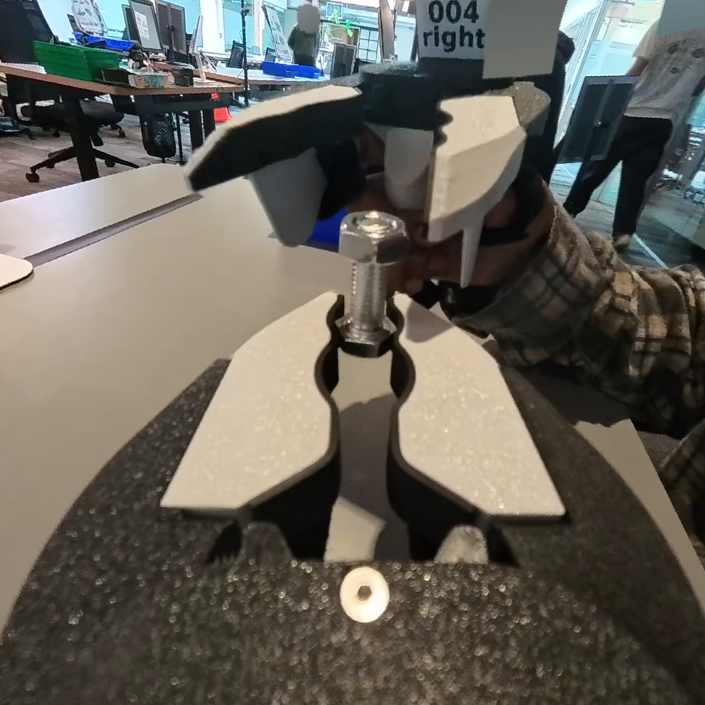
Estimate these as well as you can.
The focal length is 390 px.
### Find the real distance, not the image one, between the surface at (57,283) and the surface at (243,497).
~16.7 inches

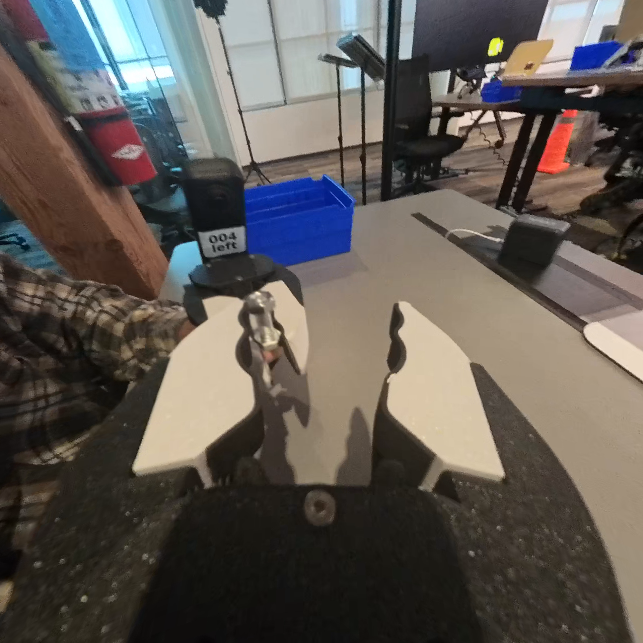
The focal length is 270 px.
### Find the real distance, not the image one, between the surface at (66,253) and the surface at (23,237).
~131.8 inches

